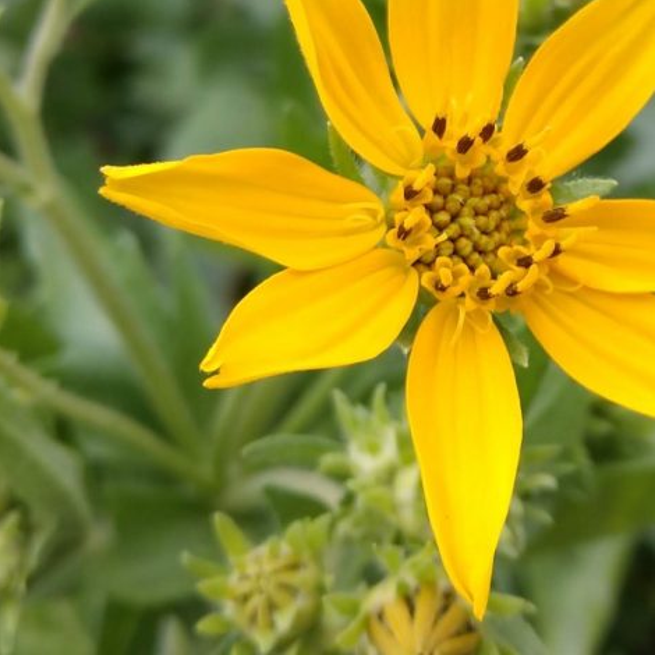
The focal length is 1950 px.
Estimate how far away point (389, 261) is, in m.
0.143
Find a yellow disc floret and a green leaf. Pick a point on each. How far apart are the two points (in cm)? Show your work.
Yellow disc floret: at (477, 218), depth ≈ 14.8 cm
Green leaf: at (28, 457), depth ≈ 16.3 cm
Gap across the image ≈ 4.1 cm
Depth gap = 16.3 − 14.8 = 1.5 cm
Distance = √(gap across the image² + depth gap²) = √(4.1² + 1.5²) = 4.4 cm
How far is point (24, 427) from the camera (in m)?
0.164
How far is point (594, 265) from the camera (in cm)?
14.4
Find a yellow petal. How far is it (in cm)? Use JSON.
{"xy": [464, 441], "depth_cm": 13.6}
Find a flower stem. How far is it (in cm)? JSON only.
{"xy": [88, 257], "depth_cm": 17.1}
